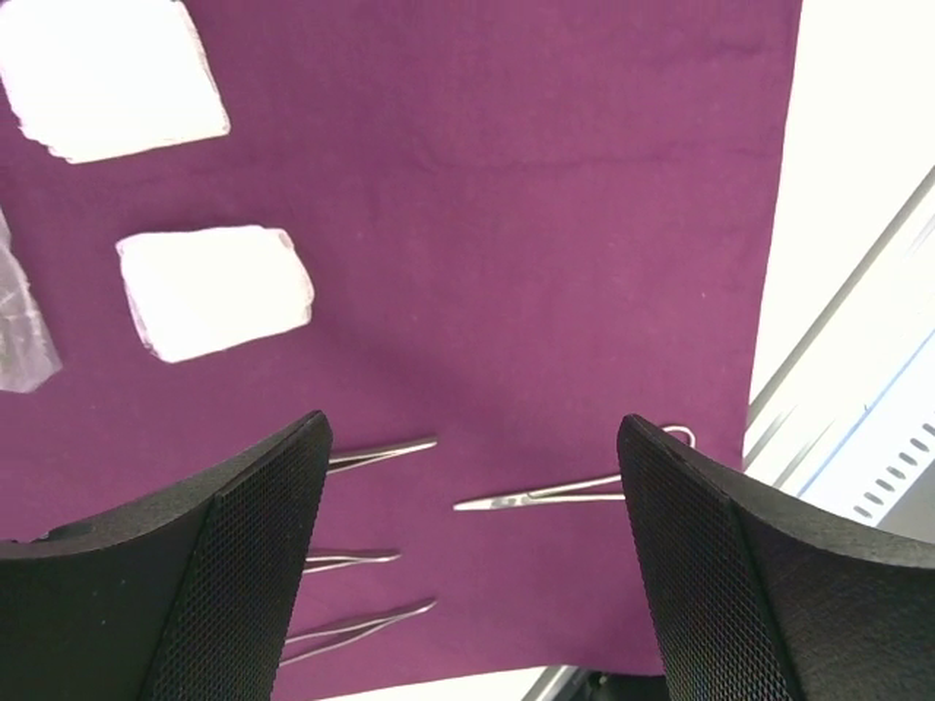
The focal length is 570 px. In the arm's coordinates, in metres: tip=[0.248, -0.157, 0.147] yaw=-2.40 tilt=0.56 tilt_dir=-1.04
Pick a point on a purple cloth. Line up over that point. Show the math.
Purple cloth: pixel (520, 190)
Going straight down, the gripper lands at: (440, 312)
Error right in the picture ≈ 0.039 m
Error up in the picture ≈ 0.057 m
Picture right, in the arm's axes = (cos(yaw), sin(yaw)) = (cos(-2.40), sin(-2.40)) = (-0.737, -0.675)
Picture up, in the arm's axes = (-sin(yaw), cos(yaw)) = (0.675, -0.737)
Move = error right × picture right + error up × picture up = 0.039 × (-0.737, -0.675) + 0.057 × (0.675, -0.737) = (0.010, -0.068) m
Goal = tip + move = (0.248, -0.157) + (0.010, -0.068) = (0.258, -0.225) m
Distance to move = √(0.010² + (-0.068)²) = 0.069 m
Lined up already (within 0.02 m)? 0.069 ≥ 0.02, so no
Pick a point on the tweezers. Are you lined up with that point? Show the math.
Tweezers: pixel (348, 631)
Going straight down, the gripper lands at: (440, 312)
Error right in the picture ≈ -0.057 m
Error up in the picture ≈ -0.191 m
Picture right, in the arm's axes = (cos(yaw), sin(yaw)) = (cos(-2.40), sin(-2.40)) = (-0.737, -0.675)
Picture up, in the arm's axes = (-sin(yaw), cos(yaw)) = (0.675, -0.737)
Move = error right × picture right + error up × picture up = -0.057 × (-0.737, -0.675) + (-0.191) × (0.675, -0.737) = (-0.087, 0.179) m
Goal = tip + move = (0.248, -0.157) + (-0.087, 0.179) = (0.161, 0.022) m
Distance to move = √((-0.087)² + 0.179²) = 0.199 m
Lined up (within 0.02 m)? 0.199 ≥ 0.02, so no
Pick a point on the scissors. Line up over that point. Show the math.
Scissors: pixel (550, 495)
Going straight down, the gripper lands at: (440, 312)
Error right in the picture ≈ 0.061 m
Error up in the picture ≈ -0.108 m
Picture right, in the arm's axes = (cos(yaw), sin(yaw)) = (cos(-2.40), sin(-2.40)) = (-0.737, -0.675)
Picture up, in the arm's axes = (-sin(yaw), cos(yaw)) = (0.675, -0.737)
Move = error right × picture right + error up × picture up = 0.061 × (-0.737, -0.675) + (-0.108) × (0.675, -0.737) = (-0.118, 0.038) m
Goal = tip + move = (0.248, -0.157) + (-0.118, 0.038) = (0.130, -0.119) m
Distance to move = √((-0.118)² + 0.038²) = 0.124 m
Lined up already (within 0.02 m)? 0.124 ≥ 0.02, so no
